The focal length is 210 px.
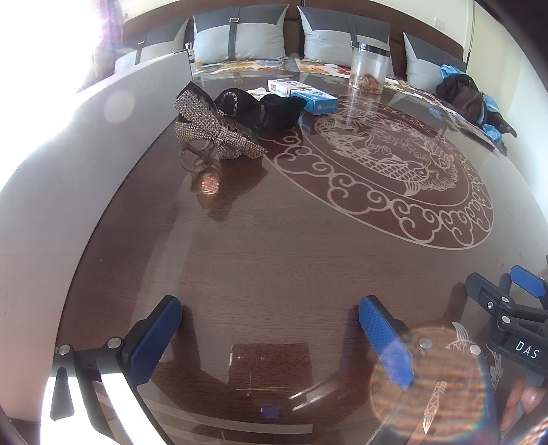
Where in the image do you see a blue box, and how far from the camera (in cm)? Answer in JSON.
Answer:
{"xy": [317, 101], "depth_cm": 22.1}

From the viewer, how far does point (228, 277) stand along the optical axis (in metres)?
0.125

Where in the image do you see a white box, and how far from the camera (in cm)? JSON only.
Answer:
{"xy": [283, 86], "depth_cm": 26.4}

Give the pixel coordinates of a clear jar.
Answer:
(368, 70)

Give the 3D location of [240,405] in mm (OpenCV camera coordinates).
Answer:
(-14, 87, 83)

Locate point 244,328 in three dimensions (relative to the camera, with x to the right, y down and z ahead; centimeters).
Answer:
(-1.3, 5.0, 10.8)

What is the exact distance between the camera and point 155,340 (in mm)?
76

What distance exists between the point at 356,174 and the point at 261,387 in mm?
183

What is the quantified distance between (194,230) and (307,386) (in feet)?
0.405

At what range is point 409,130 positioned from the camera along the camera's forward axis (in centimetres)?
25.0

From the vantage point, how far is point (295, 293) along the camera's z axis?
119 mm

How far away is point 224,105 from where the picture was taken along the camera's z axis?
0.175 meters

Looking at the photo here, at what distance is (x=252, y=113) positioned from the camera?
0.183 metres

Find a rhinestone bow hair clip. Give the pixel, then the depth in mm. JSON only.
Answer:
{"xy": [212, 132], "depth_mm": 143}

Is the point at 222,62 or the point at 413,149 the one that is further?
the point at 222,62

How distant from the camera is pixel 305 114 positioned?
0.250 meters

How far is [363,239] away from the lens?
0.139 meters

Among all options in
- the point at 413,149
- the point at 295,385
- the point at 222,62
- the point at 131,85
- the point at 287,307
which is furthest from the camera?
the point at 222,62

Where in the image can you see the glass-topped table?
(291, 246)

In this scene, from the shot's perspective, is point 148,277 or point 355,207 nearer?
point 148,277

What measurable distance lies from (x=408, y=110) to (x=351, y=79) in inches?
5.72

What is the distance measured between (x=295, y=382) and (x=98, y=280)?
6.03 inches

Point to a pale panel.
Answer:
(62,171)
